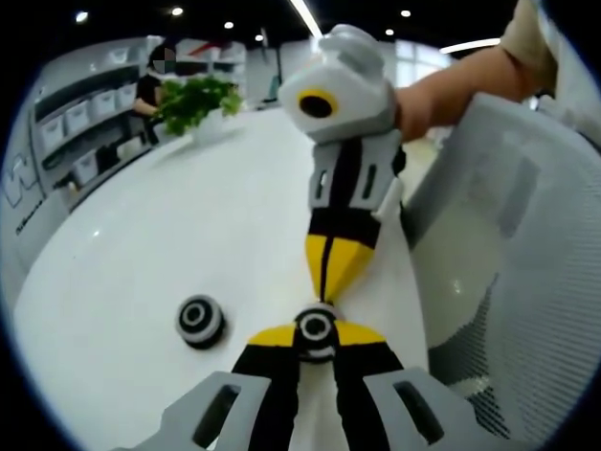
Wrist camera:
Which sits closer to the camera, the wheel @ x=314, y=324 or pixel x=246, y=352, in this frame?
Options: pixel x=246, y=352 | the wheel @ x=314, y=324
pixel x=246, y=352
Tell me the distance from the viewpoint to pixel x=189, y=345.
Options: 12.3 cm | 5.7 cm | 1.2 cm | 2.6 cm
12.3 cm
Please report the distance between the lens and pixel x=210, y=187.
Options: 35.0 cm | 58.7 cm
35.0 cm
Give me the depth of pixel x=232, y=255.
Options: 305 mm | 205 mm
205 mm
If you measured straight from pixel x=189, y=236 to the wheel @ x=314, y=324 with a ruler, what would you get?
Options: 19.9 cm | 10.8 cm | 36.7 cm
19.9 cm
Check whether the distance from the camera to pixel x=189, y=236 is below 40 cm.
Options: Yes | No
Yes
